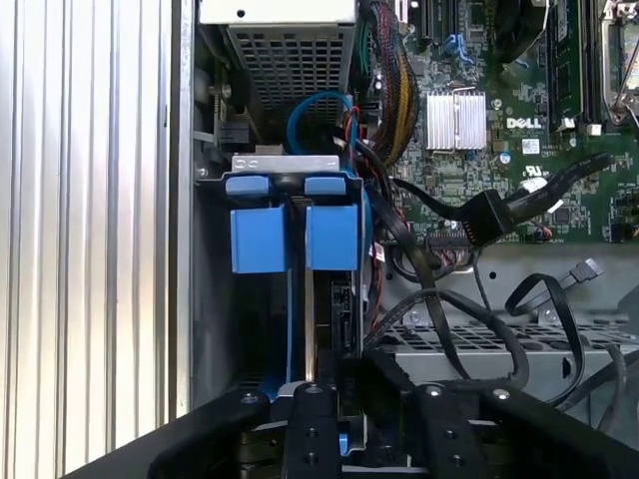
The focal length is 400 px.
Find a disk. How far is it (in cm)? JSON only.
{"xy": [331, 238], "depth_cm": 16.0}
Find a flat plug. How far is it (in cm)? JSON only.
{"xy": [485, 216], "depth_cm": 11.3}
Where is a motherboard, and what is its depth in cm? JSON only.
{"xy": [479, 165], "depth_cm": 29.5}
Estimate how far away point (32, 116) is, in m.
0.32
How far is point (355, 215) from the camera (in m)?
0.16
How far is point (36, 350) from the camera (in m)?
0.31
